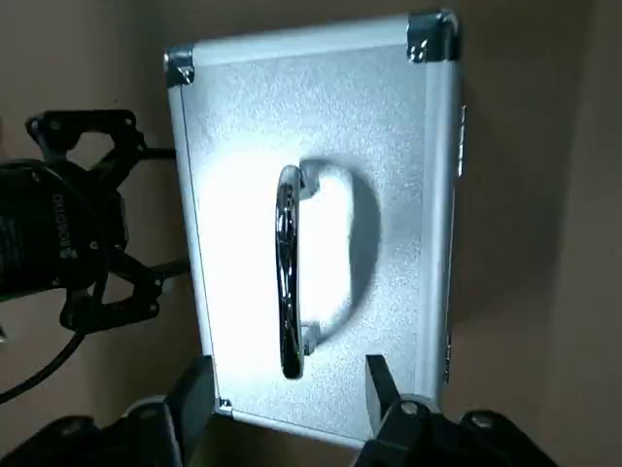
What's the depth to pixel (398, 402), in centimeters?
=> 10.8
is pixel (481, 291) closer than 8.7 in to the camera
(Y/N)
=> N
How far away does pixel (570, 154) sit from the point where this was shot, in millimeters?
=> 288
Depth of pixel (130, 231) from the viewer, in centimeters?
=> 45.6
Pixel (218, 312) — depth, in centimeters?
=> 24.3
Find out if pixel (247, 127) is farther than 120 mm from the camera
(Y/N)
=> Y
